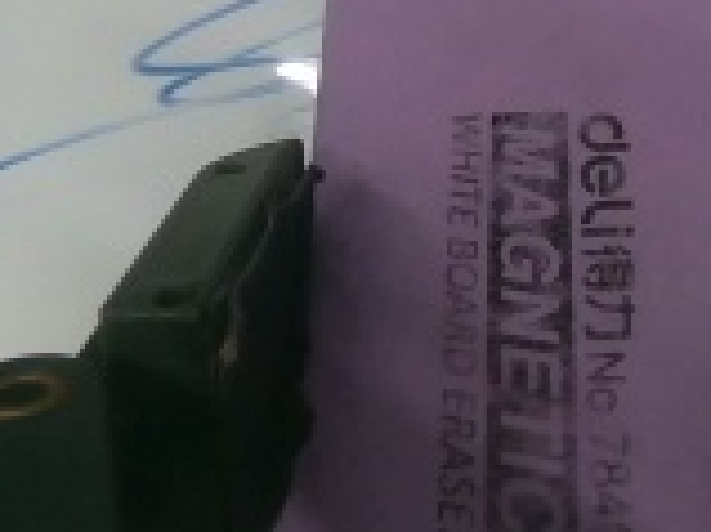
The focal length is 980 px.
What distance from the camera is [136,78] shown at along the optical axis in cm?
15.7

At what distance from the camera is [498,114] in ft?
0.301

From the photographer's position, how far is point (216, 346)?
0.231ft

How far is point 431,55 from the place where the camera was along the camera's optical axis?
0.096m

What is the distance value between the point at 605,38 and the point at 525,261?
0.024 m

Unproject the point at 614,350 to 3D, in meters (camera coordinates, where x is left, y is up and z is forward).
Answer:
(-0.022, -0.007, 0.082)

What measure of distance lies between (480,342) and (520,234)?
0.41 inches

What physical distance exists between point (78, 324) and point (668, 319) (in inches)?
3.55

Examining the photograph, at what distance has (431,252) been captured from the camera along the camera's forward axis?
89 millimetres

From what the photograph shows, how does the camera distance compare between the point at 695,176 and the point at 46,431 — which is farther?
the point at 695,176

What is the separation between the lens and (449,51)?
0.095m

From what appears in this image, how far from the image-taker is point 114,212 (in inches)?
5.87

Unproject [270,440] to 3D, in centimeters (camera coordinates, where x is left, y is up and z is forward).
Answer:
(0.7, -1.4, 8.1)

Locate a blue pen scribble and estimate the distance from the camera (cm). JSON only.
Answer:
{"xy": [149, 114], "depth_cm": 15.4}

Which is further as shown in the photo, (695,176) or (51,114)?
(51,114)

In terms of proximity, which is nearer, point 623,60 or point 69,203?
point 623,60

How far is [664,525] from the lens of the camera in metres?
0.077

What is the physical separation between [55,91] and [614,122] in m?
0.103

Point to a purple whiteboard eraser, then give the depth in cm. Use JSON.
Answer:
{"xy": [538, 283], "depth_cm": 8.5}
